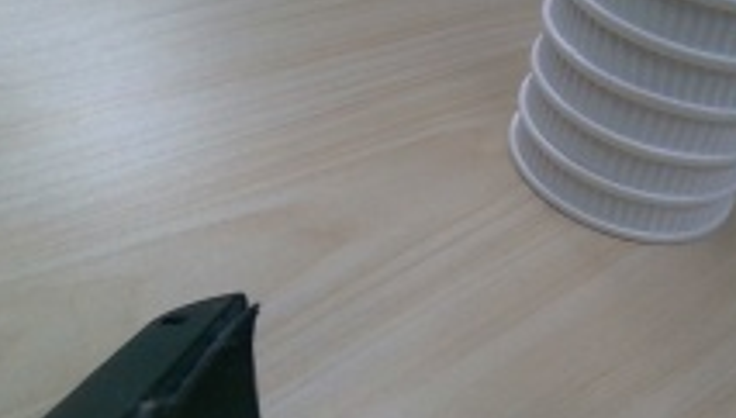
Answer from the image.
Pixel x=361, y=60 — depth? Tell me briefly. About 282 millimeters from the camera.
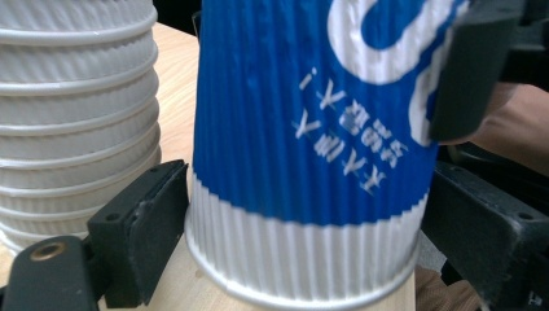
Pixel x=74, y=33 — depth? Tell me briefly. About 80 millimeters from the camera.
